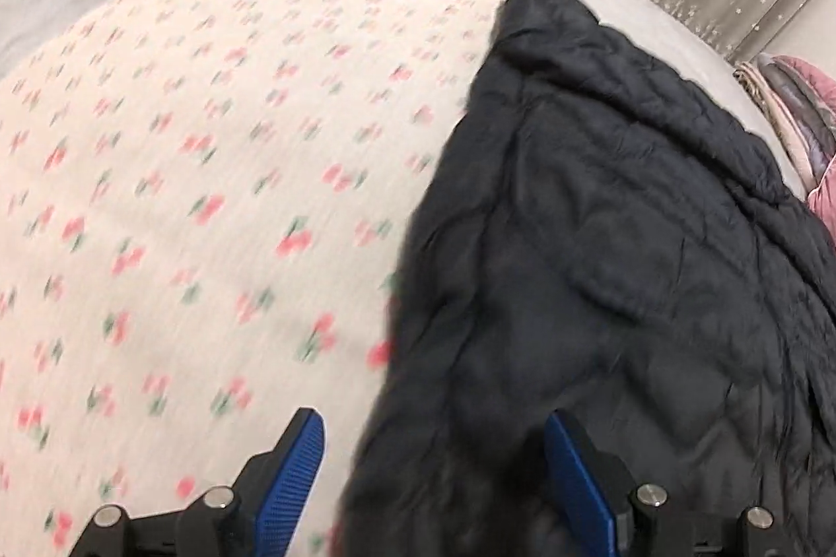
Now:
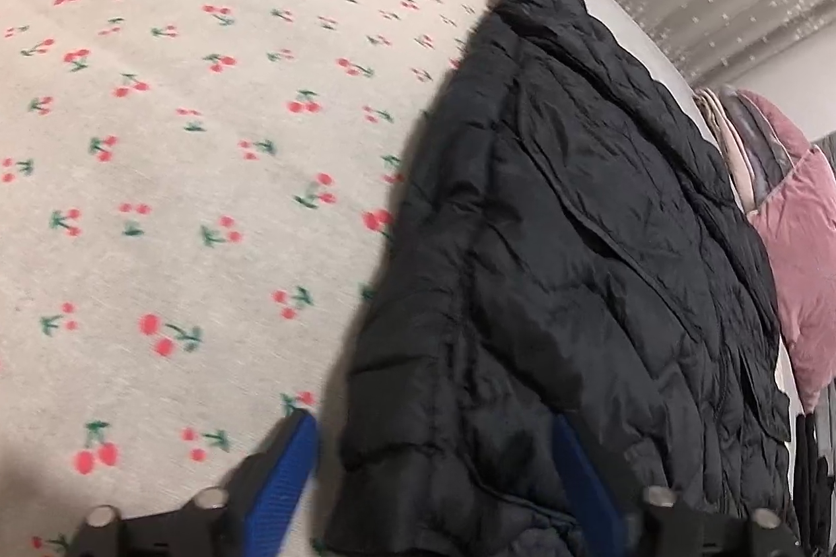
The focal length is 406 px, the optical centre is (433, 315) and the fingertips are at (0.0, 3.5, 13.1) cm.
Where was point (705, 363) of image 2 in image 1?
[762, 402]
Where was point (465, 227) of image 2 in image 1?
[450, 345]
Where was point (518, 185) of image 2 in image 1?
[510, 279]
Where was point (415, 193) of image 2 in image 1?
[406, 317]
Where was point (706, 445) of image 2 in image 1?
[764, 492]
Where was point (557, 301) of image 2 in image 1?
[558, 405]
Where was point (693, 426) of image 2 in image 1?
[738, 486]
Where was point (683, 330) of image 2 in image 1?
[729, 382]
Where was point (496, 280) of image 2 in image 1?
[483, 399]
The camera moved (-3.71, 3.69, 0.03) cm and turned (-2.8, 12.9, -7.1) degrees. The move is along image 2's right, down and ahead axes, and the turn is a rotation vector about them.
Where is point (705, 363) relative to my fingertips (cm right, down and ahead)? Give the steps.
In image 1: (762, 402)
Lens distortion: too large to triangulate
Estimated depth ≈ 25.5 cm
Right of the camera ≈ 20.6 cm
Down from the camera ≈ 3.6 cm
From the fingertips = (right, down, depth) - fingertips = (20.6, 3.6, 25.5) - (0.0, 3.5, 13.1) = (20.6, 0.1, 12.4) cm
Would the fingertips close on that exact spot? no
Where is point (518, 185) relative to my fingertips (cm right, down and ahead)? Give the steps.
In image 1: (510, 279)
Lens distortion: small
Corrected for the turn = (510, 279) rotated by (2.8, -12.9, 7.1) degrees = (423, 264)
Disparity in x = 423 - 518 = -95 px
Pixels from centre = 423 - 433 = -10 px
Depth = (focal length × move right - pixels from centre × move ahead) / disparity = (406 × (-3.71) - (-10) × 0.03) / (-95) = (-1506.26 - (-0.3)) / (-95) = -1505.96 / (-95) = 15.9 cm
Right of the camera ≈ 3.5 cm
Down from the camera ≈ -5.4 cm
From the fingertips = (right, down, depth) - fingertips = (3.5, -5.4, 15.9) - (0.0, 3.5, 13.1) = (3.5, -8.9, 2.8) cm
Would the fingertips close on that exact spot? no
